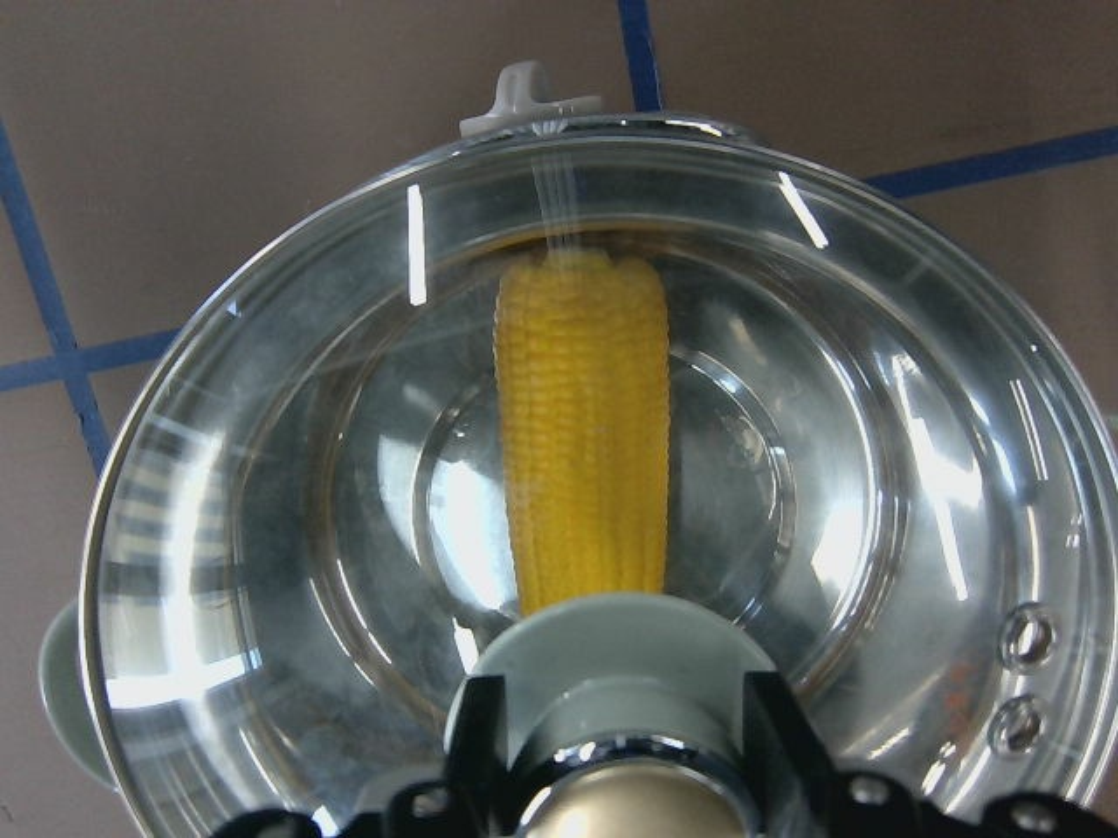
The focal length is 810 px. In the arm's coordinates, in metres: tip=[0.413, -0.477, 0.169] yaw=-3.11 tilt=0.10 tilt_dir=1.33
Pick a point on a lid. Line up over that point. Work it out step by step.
Lid: pixel (891, 475)
Where the gripper would land: (624, 716)
Error right in the image: about 0.092 m
Error up in the image: about 0.018 m
Image right, in the arm's axes = (cos(yaw), sin(yaw)) = (cos(-3.11), sin(-3.11)) = (-1.000, -0.032)
Image up, in the arm's axes = (-sin(yaw), cos(yaw)) = (0.032, -1.000)
Move = error right * image right + error up * image up = 0.092 * (-1.000, -0.032) + 0.018 * (0.032, -1.000) = (-0.091, -0.021) m
New position = tip + move = (0.413, -0.477) + (-0.091, -0.021) = (0.322, -0.498) m
Length of the move = sqrt((-0.091)^2 + (-0.021)^2) = 0.093 m
Lined up before the move (within 0.02 m)? 0.093 >= 0.02, so no
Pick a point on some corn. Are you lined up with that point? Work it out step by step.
Corn: pixel (580, 341)
Where the gripper would land: (624, 716)
Error right in the image: about -0.008 m
Error up in the image: about 0.067 m
Image right, in the arm's axes = (cos(yaw), sin(yaw)) = (cos(-3.11), sin(-3.11)) = (-1.000, -0.032)
Image up, in the arm's axes = (-sin(yaw), cos(yaw)) = (0.032, -1.000)
Move = error right * image right + error up * image up = -0.008 * (-1.000, -0.032) + 0.067 * (0.032, -1.000) = (0.010, -0.067) m
New position = tip + move = (0.413, -0.477) + (0.010, -0.067) = (0.423, -0.544) m
Length of the move = sqrt(0.010^2 + (-0.067)^2) = 0.068 m
Lined up (within 0.02 m)? 0.068 >= 0.02, so no
